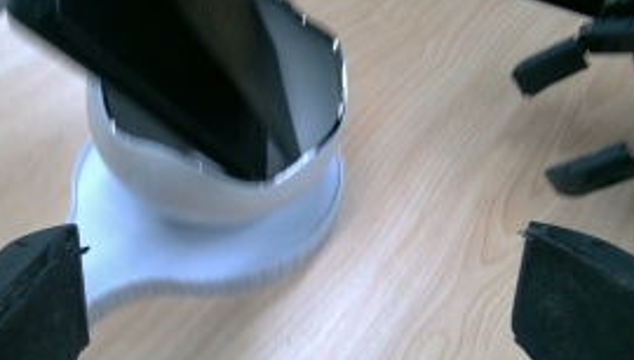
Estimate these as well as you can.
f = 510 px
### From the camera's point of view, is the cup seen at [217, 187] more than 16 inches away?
No.

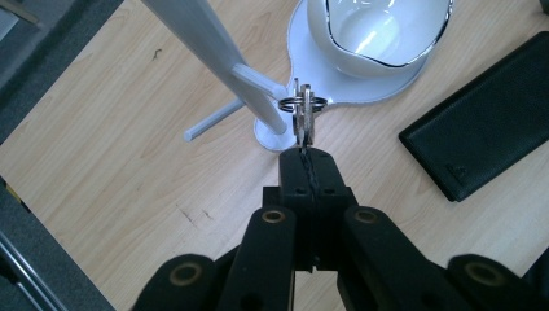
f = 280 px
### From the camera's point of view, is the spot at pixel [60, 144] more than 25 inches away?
No.

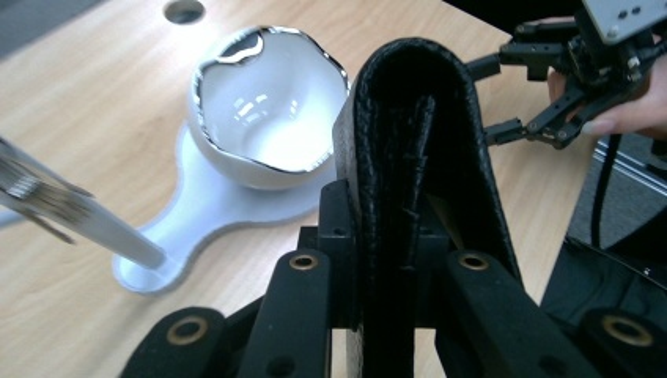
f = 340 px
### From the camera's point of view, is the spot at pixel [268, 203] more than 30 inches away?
No.

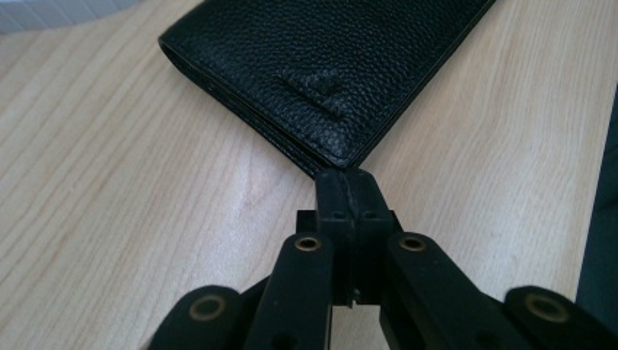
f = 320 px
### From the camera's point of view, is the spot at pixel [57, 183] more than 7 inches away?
No.

